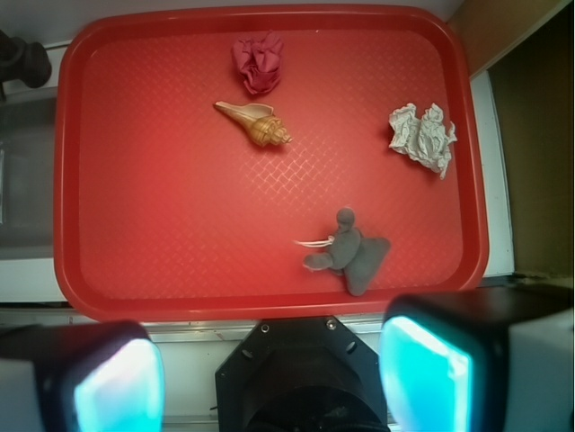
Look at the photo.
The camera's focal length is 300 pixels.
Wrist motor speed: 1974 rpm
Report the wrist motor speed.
The wrist motor speed is 1974 rpm.

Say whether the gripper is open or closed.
It is open.

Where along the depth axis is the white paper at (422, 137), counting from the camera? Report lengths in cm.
From where the picture was taken, the white paper at (422, 137) is about 26.8 centimetres away.

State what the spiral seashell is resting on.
The seashell is resting on a red tray.

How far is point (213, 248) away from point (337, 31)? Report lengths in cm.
distance from point (213, 248) to point (337, 31) is roughly 26.2 centimetres

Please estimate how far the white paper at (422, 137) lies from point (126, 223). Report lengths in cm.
The Euclidean distance from the white paper at (422, 137) to point (126, 223) measures 29.5 centimetres.

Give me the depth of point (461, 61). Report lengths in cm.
In camera coordinates, point (461, 61) has a depth of 28.9 centimetres.

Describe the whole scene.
A red tray with a raised rim holds a few small, spread-out items: a crumpled dark pink piece, a spiral seashell, a crumpled white piece of paper and a grey soft toy with a white string. Two gripper fingers with a bluish glow show at the bottom of the view, with a black part between them.

